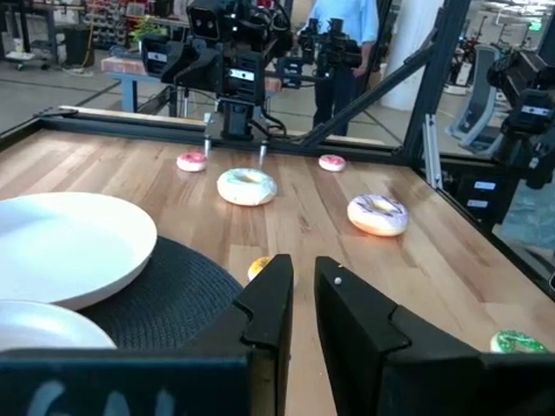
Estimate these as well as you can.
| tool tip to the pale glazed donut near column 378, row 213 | 41 cm. |
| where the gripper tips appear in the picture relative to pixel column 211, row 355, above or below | Above. |
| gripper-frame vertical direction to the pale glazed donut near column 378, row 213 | Down. |
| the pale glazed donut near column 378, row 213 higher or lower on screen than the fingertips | Higher. |
